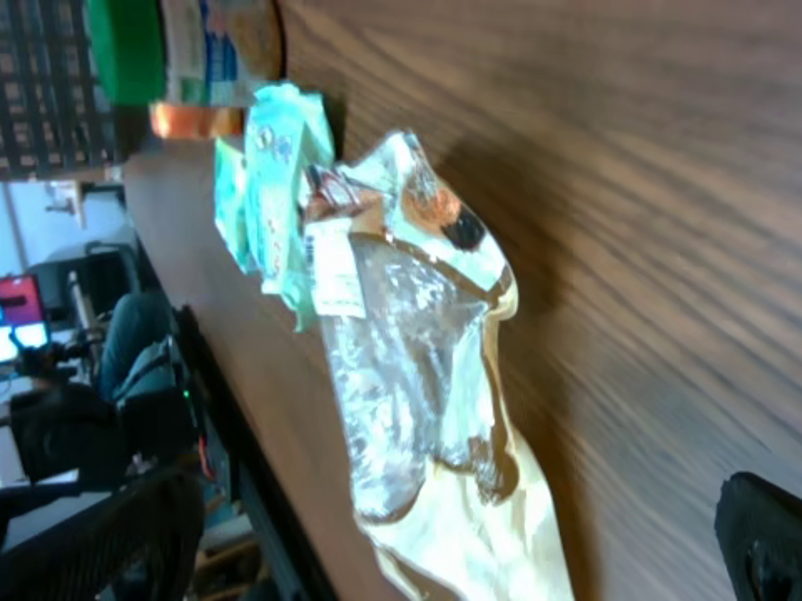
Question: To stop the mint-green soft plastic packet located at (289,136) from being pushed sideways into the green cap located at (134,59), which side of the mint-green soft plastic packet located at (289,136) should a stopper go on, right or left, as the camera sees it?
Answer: left

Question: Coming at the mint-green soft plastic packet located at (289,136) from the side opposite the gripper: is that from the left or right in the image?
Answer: left

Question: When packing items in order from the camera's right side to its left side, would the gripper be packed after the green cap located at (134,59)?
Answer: no

